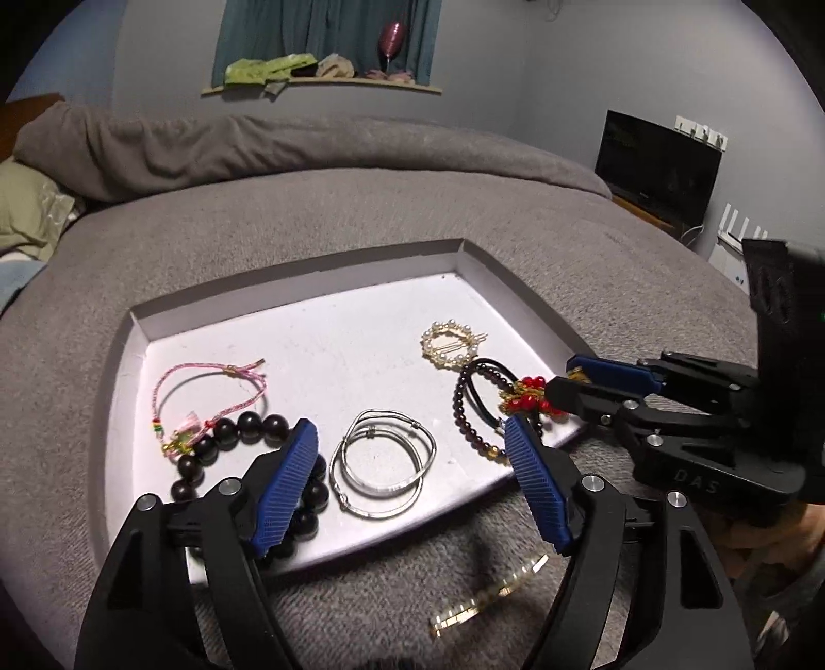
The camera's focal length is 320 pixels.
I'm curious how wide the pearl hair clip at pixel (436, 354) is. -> 3.9 cm
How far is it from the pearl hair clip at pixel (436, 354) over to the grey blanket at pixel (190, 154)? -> 70.9 cm
